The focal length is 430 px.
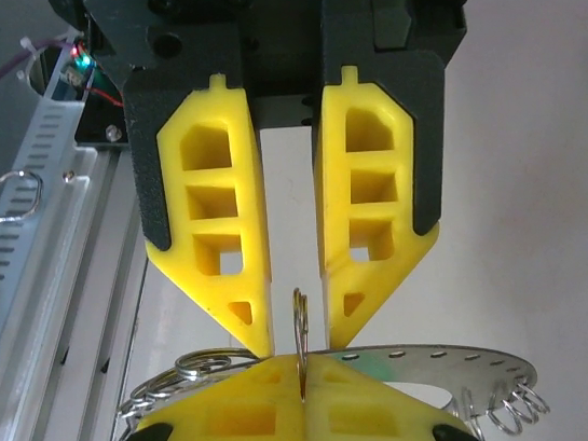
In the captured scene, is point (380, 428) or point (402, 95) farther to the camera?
point (402, 95)

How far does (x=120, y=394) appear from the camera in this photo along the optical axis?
0.27m

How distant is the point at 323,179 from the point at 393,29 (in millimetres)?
36

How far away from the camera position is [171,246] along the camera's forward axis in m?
0.10

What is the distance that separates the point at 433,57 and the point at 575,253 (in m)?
0.29

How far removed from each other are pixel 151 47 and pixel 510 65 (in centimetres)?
40.5

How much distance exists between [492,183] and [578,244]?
77 mm

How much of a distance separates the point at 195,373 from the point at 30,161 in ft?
1.07

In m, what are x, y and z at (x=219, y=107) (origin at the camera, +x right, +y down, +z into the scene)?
(-0.016, -0.025, 0.093)

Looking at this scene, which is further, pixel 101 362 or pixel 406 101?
pixel 101 362

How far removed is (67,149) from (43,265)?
4.22 inches

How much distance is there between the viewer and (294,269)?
0.31 metres

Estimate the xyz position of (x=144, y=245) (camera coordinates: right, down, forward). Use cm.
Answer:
(-11.4, 1.9, 32.2)

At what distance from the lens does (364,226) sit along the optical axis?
0.329 feet

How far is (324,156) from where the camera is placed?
9.5 centimetres

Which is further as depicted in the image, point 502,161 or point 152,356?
point 502,161

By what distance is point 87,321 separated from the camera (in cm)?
29.4

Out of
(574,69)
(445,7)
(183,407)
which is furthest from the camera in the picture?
(574,69)

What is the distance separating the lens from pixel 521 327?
287 millimetres

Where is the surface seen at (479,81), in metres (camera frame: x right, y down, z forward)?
(0.174, -0.130, 0.395)

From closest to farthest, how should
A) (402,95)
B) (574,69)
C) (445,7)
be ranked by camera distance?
(402,95) < (445,7) < (574,69)

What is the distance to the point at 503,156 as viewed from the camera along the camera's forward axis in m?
0.35

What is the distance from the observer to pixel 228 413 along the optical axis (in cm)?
7.2
